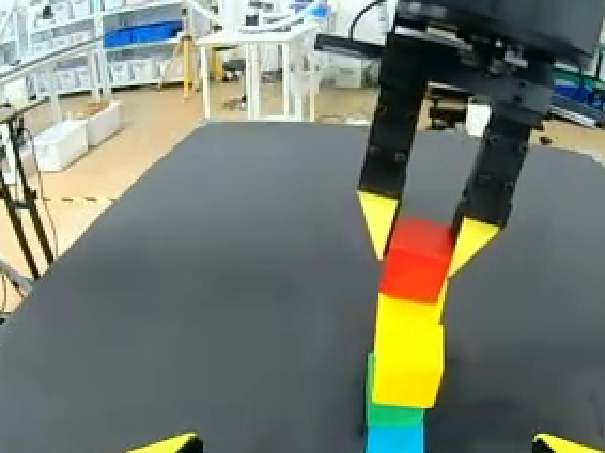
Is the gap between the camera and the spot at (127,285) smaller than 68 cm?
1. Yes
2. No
1
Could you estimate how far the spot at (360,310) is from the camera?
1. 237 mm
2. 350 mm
2
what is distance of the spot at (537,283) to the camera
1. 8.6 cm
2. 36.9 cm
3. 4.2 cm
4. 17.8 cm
2
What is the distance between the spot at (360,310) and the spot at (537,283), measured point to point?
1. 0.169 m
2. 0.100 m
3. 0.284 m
1
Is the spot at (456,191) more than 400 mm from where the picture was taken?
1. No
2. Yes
2
